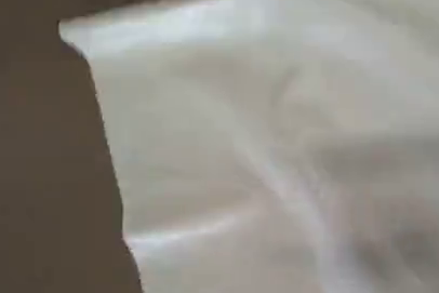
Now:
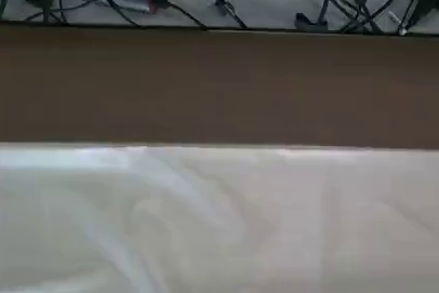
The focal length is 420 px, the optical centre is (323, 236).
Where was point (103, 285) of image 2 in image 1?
[259, 218]
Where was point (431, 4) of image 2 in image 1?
out of view
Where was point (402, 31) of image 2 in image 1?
out of view
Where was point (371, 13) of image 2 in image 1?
out of view
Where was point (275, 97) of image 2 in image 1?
out of view
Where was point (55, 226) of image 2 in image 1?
[183, 137]
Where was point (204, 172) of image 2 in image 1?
[395, 6]
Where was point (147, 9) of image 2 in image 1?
out of view
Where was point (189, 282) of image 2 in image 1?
[384, 206]
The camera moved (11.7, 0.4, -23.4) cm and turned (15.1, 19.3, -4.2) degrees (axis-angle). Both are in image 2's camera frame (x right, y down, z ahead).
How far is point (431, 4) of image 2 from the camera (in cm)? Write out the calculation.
Match in image 1: out of view, so can't triangulate
Estimated depth ≈ 59.9 cm
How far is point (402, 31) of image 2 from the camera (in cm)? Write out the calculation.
Match in image 1: out of view, so can't triangulate
Estimated depth ≈ 60.7 cm
